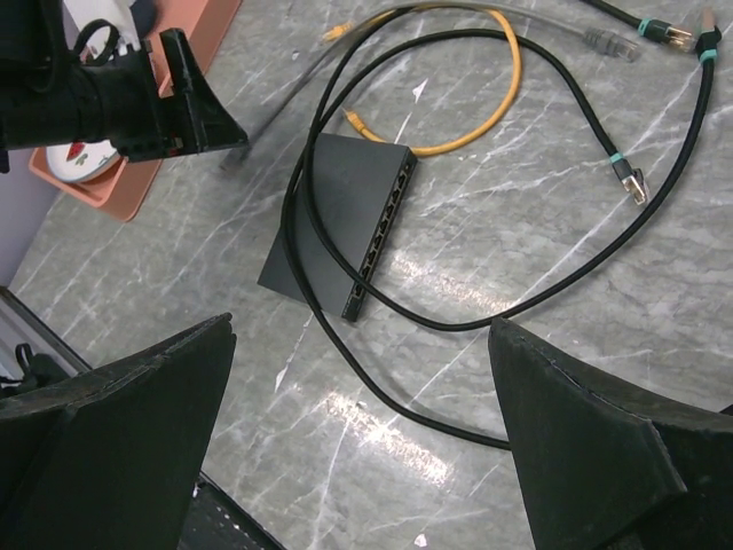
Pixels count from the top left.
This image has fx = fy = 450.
more distant of the point at [157, 279] / the point at [522, 378]:
the point at [157, 279]
depth reading for the point at [632, 427]:
6.6 centimeters
camera depth of the point at [379, 141]:
40.7 centimeters
